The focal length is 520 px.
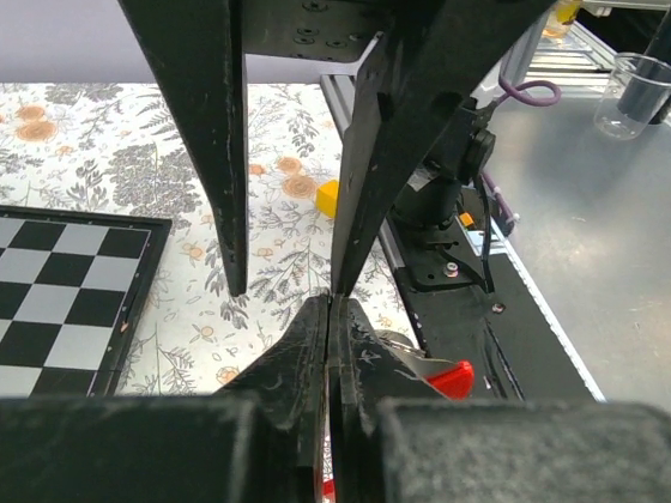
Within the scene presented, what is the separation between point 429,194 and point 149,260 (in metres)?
0.256

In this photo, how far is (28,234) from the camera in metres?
0.433

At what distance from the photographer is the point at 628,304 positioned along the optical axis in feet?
1.573

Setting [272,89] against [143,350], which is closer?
[143,350]

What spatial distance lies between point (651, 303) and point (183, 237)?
0.445 meters

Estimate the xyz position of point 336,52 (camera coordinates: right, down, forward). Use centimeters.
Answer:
(0.0, -6.2, 16.0)

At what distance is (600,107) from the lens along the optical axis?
2.363 feet

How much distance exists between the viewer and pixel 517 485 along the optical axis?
0.030 meters

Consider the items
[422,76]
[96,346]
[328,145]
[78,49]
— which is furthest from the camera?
[78,49]

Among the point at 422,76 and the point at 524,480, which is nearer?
the point at 524,480

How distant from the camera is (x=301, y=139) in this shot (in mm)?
619

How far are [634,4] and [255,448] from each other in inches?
55.57

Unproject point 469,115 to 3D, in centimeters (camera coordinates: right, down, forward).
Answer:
(10.3, -10.5, 39.4)

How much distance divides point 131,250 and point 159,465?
0.434 meters

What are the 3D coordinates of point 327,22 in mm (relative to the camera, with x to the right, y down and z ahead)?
(-2, -62, 138)

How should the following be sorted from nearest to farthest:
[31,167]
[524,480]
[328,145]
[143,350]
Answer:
[524,480]
[143,350]
[31,167]
[328,145]

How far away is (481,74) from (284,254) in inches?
15.01

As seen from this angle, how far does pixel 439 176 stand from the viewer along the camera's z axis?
45.7 centimetres

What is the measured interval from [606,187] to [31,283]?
0.614 meters

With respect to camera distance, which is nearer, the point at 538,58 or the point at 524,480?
the point at 524,480

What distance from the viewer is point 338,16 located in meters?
0.134

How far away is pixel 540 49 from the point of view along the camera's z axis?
35.66 inches

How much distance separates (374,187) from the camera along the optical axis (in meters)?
0.134
